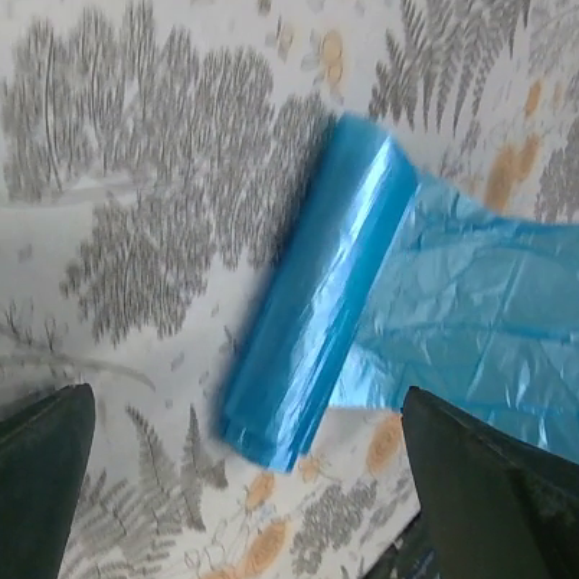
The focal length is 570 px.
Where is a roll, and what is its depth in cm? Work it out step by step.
Position in the image: (316, 290)
Edge pixels: (249, 460), (385, 135)
Apparent span = √((385 − 249)² + (460 − 135)²) = 352 px
Actual span ≈ 12.7 cm
Depth = focal length × actual span ÷ apparent span = 570 × 12.7 ÷ 352 = 20.6 cm
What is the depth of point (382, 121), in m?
0.229
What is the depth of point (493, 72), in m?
0.290
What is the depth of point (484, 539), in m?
0.097
